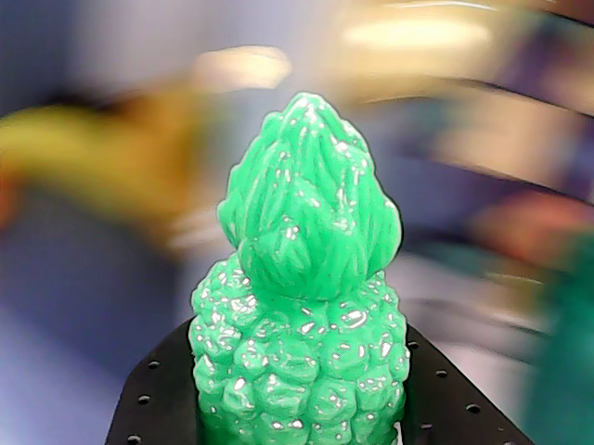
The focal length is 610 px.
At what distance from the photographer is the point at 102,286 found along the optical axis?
1.108 ft

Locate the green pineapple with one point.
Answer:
[301, 277]

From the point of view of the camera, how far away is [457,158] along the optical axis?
1.096ft
